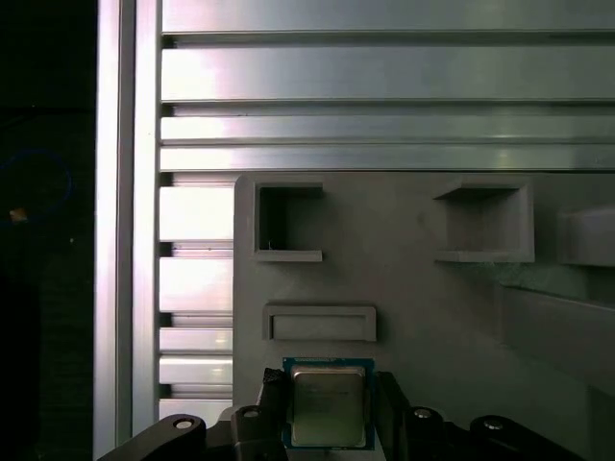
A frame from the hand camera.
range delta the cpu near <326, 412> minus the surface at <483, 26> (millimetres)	-72
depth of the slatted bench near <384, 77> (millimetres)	215
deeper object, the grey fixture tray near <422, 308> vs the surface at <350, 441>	grey fixture tray near <422, 308>
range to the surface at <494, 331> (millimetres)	204
